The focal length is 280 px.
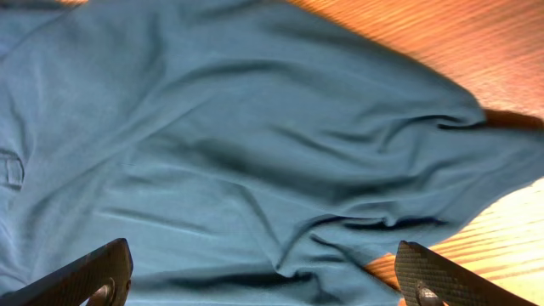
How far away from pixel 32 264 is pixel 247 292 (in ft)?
0.96

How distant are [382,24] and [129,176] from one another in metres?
0.27

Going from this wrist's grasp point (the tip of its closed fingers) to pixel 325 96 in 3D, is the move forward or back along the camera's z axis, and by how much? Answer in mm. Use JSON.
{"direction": "forward", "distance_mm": 125}

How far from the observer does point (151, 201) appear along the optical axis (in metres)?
0.29

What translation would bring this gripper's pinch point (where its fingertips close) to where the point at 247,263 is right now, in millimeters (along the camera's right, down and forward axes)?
(-25, 94, 222)

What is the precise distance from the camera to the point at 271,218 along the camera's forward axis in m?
0.28

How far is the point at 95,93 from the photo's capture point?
243 mm

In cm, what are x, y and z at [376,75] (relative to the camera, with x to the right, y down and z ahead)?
(8.1, -5.8, 20.8)

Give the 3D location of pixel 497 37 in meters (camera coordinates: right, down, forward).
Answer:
(0.159, -0.079, 0.190)

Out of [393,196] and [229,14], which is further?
[393,196]

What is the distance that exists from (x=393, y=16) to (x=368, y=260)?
234 mm

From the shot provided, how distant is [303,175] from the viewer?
0.836ft

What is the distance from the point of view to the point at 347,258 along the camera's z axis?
0.29m

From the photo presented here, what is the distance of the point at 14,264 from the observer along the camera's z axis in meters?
0.37

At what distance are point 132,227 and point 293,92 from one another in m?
0.24

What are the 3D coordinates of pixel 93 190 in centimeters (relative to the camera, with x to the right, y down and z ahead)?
(-18.9, 4.2, 29.4)

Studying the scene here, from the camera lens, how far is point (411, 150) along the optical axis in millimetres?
230

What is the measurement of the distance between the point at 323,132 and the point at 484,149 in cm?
13.1

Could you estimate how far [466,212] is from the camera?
253 mm

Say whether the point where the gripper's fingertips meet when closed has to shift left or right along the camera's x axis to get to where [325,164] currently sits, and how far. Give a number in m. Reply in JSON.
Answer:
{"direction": "right", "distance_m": 0.051}

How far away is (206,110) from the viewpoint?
238 millimetres

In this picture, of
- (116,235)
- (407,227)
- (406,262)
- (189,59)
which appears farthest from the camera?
(116,235)

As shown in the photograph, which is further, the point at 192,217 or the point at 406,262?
the point at 192,217

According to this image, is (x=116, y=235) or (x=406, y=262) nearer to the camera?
(x=406, y=262)

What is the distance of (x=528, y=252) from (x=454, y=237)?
0.231 ft

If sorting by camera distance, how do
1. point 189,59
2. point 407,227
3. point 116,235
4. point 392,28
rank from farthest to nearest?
point 116,235 → point 407,227 → point 189,59 → point 392,28

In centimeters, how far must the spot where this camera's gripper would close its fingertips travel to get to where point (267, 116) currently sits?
15.3
